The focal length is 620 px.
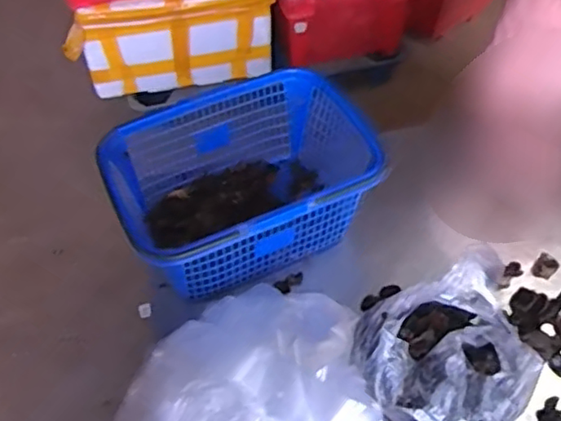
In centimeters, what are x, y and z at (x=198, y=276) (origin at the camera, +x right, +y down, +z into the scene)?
(-10.3, 8.2, 77.4)

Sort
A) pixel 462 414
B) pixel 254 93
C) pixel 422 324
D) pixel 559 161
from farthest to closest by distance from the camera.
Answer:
pixel 559 161, pixel 254 93, pixel 422 324, pixel 462 414

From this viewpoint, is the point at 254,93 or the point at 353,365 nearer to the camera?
the point at 353,365

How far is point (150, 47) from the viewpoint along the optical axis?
76.02 inches

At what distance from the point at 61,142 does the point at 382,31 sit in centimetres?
113.3

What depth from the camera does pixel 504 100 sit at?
1.037 metres

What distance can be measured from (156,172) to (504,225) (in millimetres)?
522

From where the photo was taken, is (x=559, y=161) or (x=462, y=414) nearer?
(x=462, y=414)

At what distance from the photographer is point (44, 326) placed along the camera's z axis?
5.594ft

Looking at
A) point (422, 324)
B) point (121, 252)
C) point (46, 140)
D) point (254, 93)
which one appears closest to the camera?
point (422, 324)

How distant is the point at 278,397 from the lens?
696mm

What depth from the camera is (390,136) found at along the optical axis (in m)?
1.047

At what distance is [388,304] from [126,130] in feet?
1.340

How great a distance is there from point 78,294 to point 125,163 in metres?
1.031

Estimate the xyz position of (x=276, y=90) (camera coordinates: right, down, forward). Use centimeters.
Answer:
(-0.6, -17.7, 90.6)

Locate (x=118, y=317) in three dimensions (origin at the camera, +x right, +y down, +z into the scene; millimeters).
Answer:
(-444, 293, 1685)

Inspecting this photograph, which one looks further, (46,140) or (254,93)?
(46,140)

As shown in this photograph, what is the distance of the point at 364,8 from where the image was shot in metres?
2.015

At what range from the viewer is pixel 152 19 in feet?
6.059

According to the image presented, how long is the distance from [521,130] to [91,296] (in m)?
1.226

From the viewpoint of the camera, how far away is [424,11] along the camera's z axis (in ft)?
7.744

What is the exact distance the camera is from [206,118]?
2.940ft

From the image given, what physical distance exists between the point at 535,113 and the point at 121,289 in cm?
117.7
